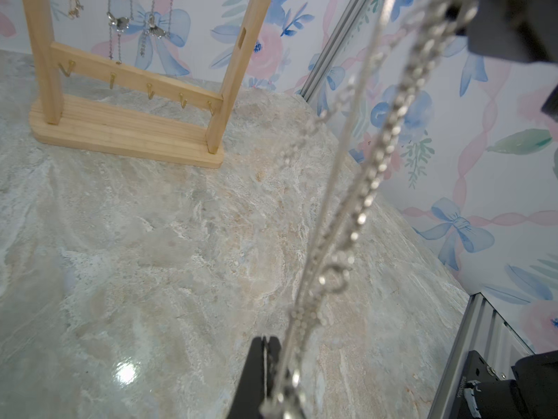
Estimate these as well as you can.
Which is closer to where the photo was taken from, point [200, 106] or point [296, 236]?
Point [200, 106]
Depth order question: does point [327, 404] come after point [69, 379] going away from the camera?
Yes
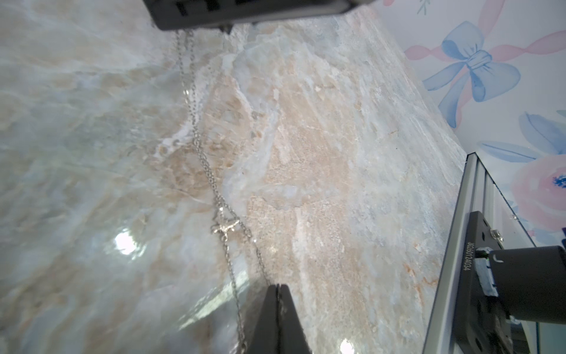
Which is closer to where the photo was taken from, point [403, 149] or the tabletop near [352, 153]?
The tabletop near [352, 153]
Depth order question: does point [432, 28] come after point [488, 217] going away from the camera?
Yes
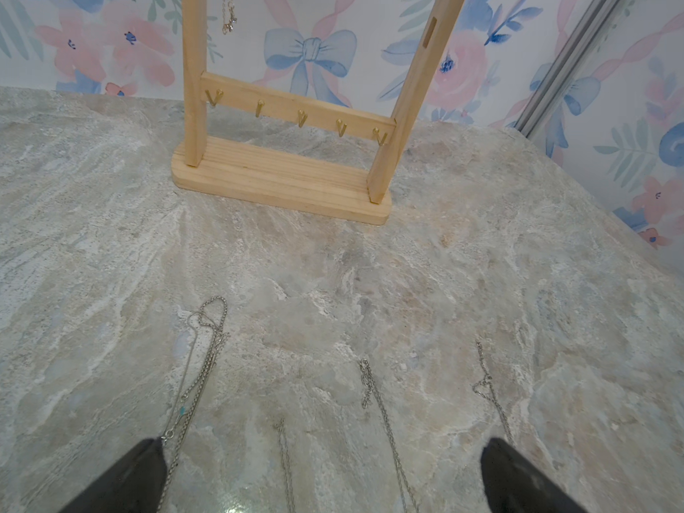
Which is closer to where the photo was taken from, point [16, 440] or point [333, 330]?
Point [16, 440]
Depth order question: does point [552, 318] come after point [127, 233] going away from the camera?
Yes
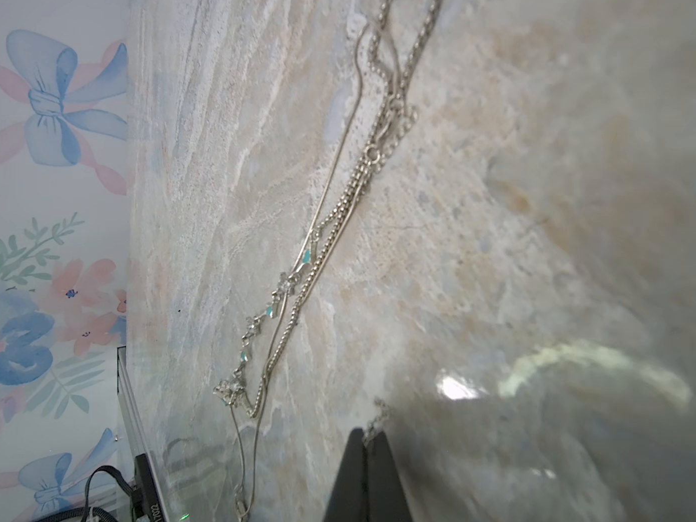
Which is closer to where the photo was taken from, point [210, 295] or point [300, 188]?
Point [300, 188]
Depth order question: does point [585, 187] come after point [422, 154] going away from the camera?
No
